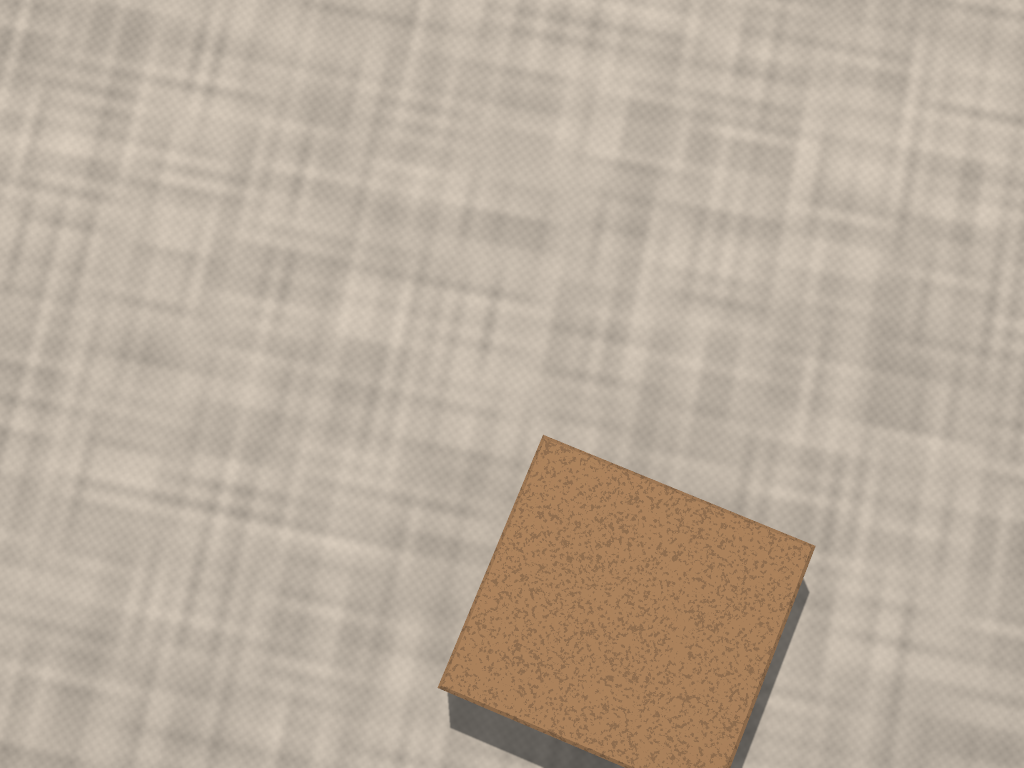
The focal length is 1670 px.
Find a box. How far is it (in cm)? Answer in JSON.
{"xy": [626, 615], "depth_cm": 34.9}
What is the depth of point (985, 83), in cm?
40.2
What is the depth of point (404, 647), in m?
0.382
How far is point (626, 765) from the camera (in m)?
0.344
